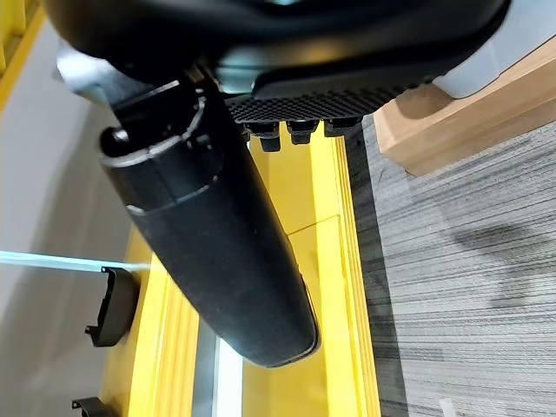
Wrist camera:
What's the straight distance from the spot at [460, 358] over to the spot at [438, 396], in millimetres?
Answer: roughly 98 mm
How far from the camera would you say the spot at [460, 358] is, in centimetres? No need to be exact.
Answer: The spot at [460, 358] sits about 55 cm away.
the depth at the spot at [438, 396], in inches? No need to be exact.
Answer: About 22 in from the camera.
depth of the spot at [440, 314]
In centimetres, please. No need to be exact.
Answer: About 60 cm from the camera.
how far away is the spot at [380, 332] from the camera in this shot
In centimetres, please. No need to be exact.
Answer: 70 cm from the camera.
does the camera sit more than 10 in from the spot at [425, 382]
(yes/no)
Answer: Yes.
